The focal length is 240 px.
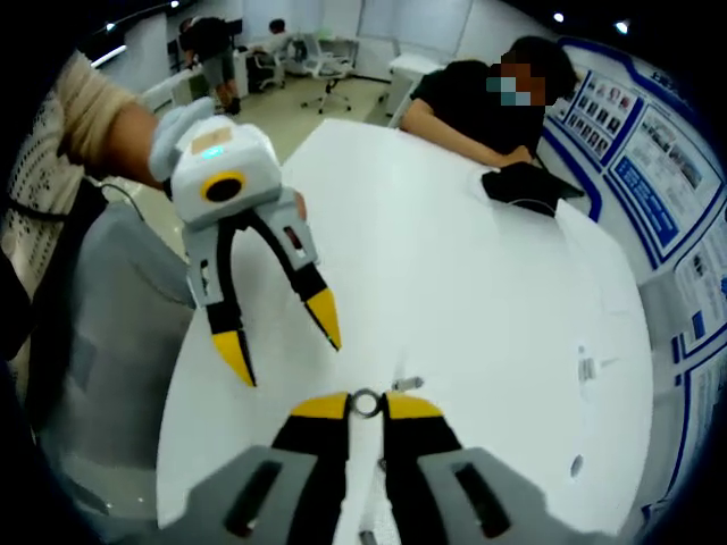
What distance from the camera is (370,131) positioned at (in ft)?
1.605

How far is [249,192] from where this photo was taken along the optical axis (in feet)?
0.437

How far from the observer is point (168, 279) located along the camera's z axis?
209 millimetres

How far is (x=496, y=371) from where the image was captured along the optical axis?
0.827 feet

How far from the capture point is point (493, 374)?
0.250 metres

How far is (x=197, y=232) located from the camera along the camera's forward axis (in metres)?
0.142

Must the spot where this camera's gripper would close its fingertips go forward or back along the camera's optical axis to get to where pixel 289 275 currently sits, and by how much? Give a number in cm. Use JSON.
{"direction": "forward", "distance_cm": 4.8}

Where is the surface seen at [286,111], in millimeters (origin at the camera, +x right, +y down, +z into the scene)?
(-905, -1880, 2075)

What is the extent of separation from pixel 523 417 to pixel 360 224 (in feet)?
1.147

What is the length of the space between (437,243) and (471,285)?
0.259 feet

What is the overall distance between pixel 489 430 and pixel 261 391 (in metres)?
0.258

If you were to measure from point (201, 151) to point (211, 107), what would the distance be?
1.89 inches

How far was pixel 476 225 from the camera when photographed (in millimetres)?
375

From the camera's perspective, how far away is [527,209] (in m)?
0.441

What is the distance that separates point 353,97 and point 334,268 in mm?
3301

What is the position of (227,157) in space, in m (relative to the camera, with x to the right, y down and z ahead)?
(-0.073, -0.064, 0.097)

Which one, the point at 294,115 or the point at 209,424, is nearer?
the point at 209,424

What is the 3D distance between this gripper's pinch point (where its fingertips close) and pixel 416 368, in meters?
0.133

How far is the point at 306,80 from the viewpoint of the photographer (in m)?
2.900

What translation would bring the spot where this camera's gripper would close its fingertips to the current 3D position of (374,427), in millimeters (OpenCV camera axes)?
(2, 86, 82)

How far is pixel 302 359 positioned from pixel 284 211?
0.148 metres

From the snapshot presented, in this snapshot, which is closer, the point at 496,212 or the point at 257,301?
the point at 257,301

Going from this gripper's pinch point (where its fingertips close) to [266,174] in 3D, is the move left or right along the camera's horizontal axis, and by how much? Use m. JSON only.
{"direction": "left", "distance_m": 0.065}

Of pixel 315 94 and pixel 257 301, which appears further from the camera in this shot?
pixel 315 94

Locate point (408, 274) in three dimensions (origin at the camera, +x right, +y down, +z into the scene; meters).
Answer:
(0.052, -0.007, 0.303)

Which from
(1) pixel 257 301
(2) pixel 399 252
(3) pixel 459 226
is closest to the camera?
(1) pixel 257 301

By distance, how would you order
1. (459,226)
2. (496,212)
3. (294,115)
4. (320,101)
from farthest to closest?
(320,101) → (294,115) → (496,212) → (459,226)
